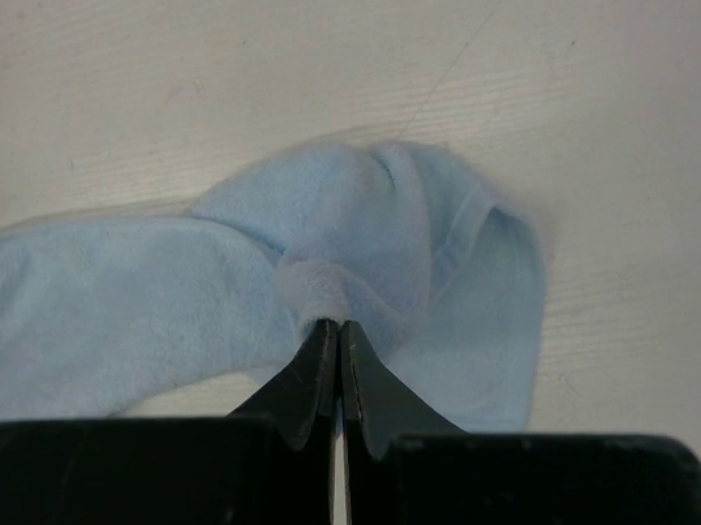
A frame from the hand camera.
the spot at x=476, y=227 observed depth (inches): 10
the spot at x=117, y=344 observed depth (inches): 12
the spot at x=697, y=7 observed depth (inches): 9
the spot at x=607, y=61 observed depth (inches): 9
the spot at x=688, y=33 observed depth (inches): 9
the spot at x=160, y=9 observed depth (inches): 11
